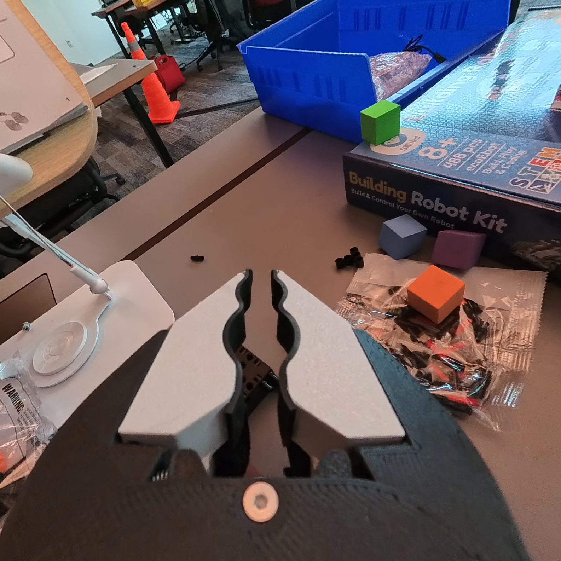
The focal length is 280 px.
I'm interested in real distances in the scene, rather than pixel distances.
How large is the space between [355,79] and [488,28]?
200mm

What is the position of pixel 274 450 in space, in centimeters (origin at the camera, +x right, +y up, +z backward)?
(-0.5, -11.9, -18.7)

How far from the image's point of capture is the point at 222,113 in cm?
266.3

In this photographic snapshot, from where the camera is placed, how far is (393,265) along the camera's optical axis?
0.26m

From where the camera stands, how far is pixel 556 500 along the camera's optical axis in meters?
0.15

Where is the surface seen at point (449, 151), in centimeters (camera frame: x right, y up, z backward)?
(13.7, 10.3, -25.4)

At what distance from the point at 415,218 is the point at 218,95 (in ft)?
10.91

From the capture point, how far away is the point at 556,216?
193 millimetres

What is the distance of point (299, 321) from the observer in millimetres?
98

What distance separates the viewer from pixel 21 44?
180 millimetres

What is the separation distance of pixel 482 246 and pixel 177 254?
30.9cm

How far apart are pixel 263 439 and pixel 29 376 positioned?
0.853 feet

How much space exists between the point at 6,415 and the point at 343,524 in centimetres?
31.8

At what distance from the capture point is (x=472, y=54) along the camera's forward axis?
378 mm

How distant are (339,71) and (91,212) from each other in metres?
2.32

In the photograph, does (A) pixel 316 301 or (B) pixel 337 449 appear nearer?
(B) pixel 337 449

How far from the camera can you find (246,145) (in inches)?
19.33

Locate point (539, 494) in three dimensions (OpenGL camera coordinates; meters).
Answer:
(0.135, -0.113, -0.148)

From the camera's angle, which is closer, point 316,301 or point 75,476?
point 75,476

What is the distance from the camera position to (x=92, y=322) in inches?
11.70
